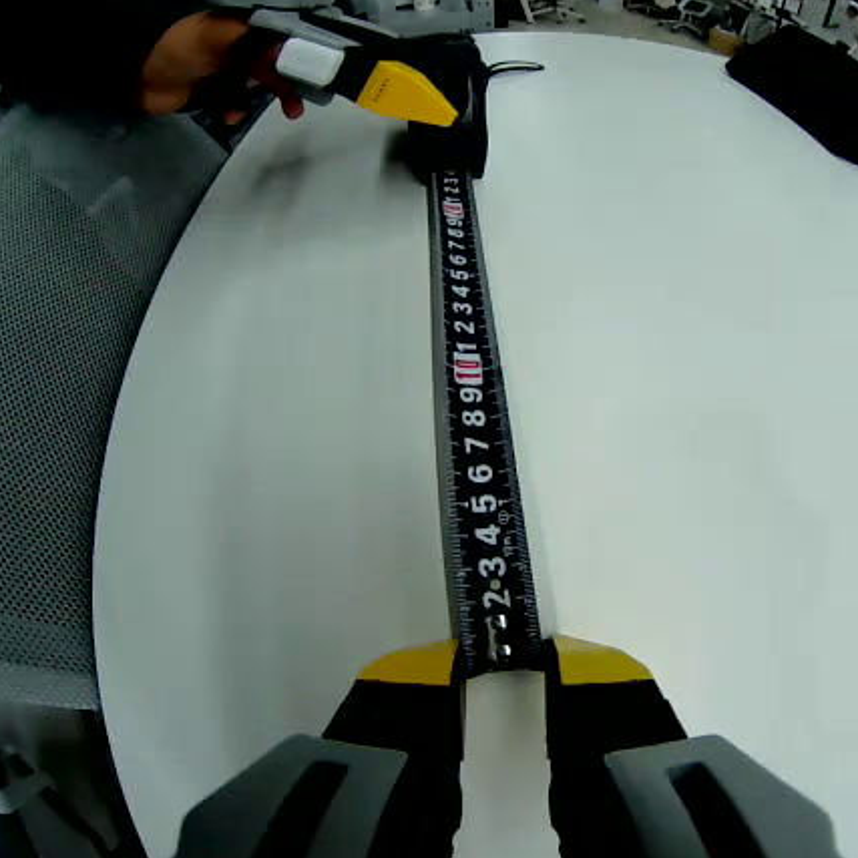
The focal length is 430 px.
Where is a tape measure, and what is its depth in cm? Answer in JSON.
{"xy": [483, 519], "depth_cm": 13.3}
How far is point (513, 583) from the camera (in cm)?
12.4
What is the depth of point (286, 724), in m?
0.116
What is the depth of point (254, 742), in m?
0.112
